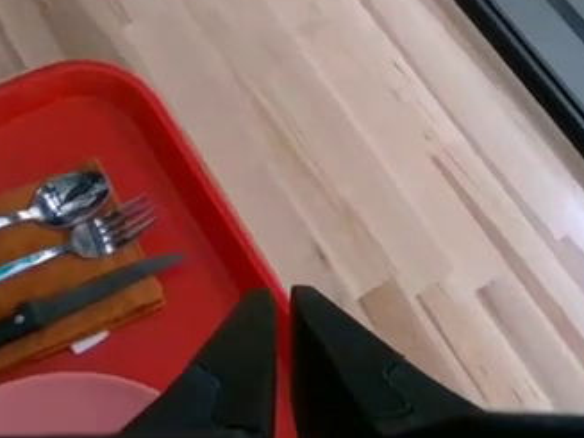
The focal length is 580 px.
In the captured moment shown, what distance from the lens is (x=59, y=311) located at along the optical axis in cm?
36.4

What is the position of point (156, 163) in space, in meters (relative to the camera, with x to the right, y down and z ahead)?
(-0.106, -0.043, 0.439)

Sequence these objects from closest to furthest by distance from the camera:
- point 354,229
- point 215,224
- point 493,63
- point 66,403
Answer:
point 66,403
point 215,224
point 354,229
point 493,63

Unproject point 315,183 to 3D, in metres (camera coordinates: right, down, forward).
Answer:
(0.017, -0.029, 0.475)

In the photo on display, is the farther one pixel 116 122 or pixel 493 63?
pixel 493 63

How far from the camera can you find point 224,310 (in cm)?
41.3

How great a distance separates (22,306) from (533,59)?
1.653ft

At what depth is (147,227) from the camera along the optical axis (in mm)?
415

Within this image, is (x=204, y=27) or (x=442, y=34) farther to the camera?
(x=442, y=34)

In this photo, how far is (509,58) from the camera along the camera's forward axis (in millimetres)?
580

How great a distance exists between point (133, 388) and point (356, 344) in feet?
1.027

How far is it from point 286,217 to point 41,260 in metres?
0.186

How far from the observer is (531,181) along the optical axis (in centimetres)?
53.6

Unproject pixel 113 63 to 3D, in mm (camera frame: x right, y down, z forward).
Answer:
(-148, -129, 462)

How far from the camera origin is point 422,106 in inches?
21.06

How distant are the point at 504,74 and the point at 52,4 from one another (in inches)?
16.56

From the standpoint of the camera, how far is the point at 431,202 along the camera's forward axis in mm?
500

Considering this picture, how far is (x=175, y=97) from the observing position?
467 millimetres

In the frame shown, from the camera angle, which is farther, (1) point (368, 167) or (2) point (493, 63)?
(2) point (493, 63)

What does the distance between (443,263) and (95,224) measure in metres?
0.274

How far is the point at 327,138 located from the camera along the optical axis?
494 mm

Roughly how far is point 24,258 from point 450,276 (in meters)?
0.325

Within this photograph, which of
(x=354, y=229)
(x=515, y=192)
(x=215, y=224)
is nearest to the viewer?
(x=215, y=224)
